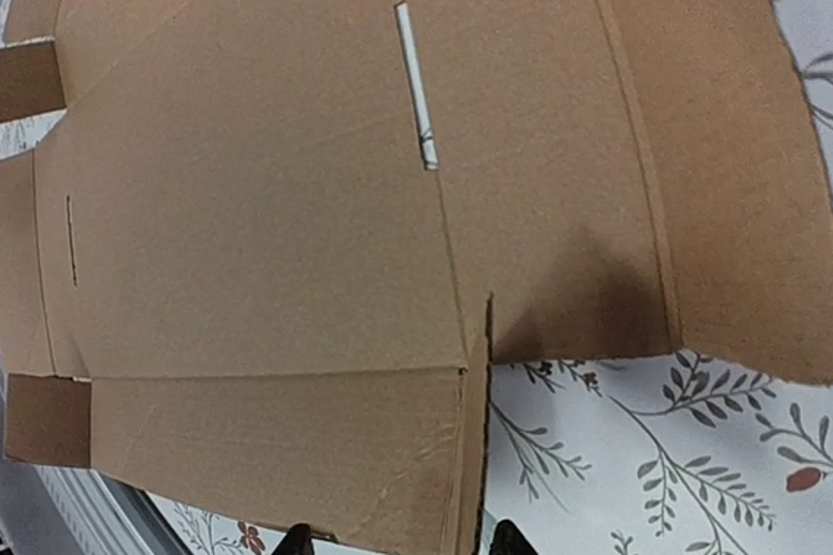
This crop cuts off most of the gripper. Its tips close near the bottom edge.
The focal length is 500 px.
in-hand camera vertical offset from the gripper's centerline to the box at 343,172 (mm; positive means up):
53
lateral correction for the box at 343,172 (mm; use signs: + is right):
-19
